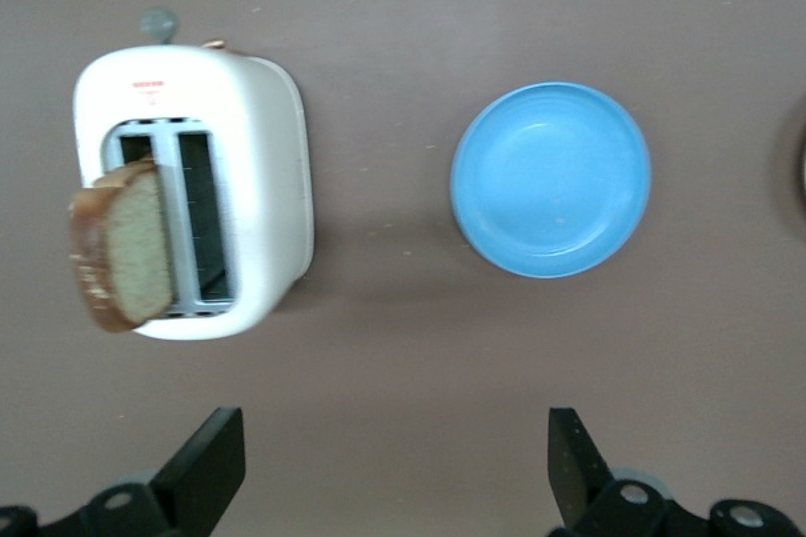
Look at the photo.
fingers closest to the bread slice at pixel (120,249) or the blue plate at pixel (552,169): the bread slice
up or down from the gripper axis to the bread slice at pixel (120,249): up
